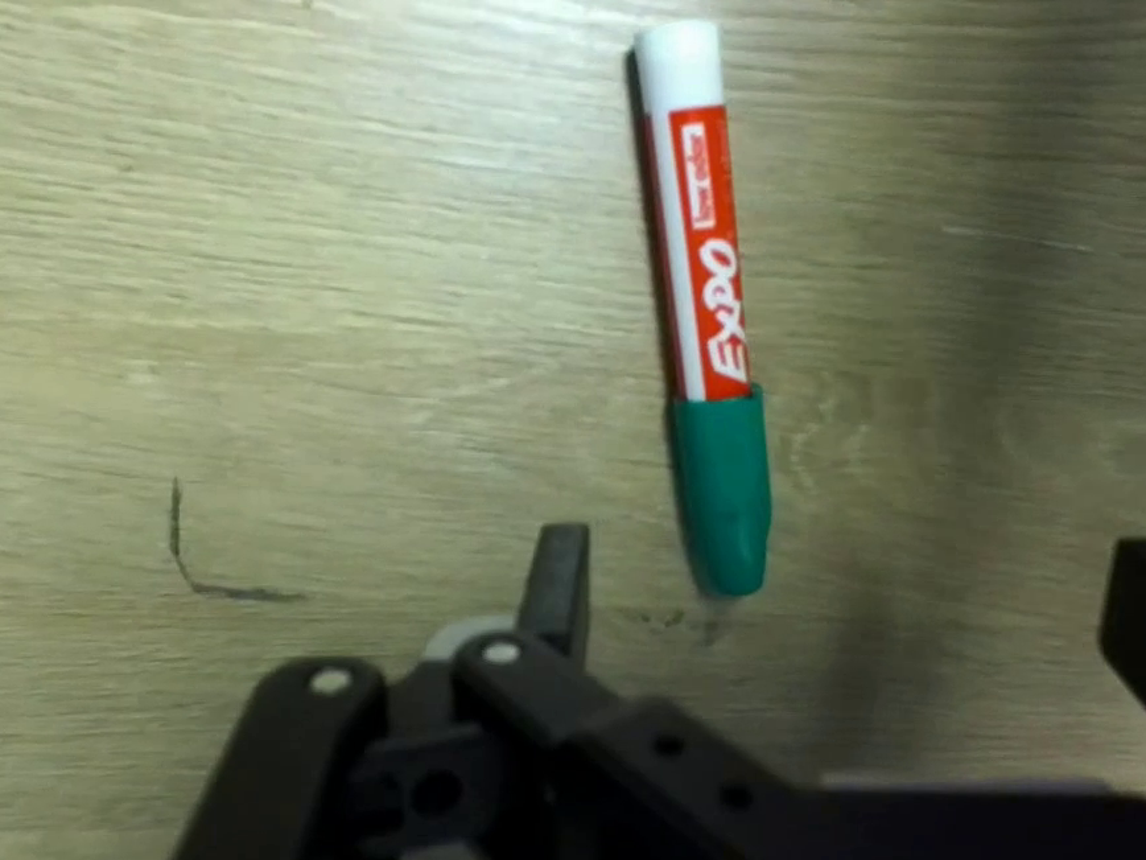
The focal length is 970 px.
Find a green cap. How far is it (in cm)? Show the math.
Pixel: (718, 433)
Edge pixels: (680, 497), (768, 489)
Size in the image = √((768 − 680)² + (497 − 489)²) = 88 px
Physical size ≈ 2.1 cm
Distance from the camera = focal length × physical size ÷ size in the image = 970 × 2.1 ÷ 88 = 23.1 cm
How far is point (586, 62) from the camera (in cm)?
21.5
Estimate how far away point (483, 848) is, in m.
0.12
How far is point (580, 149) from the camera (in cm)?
21.9
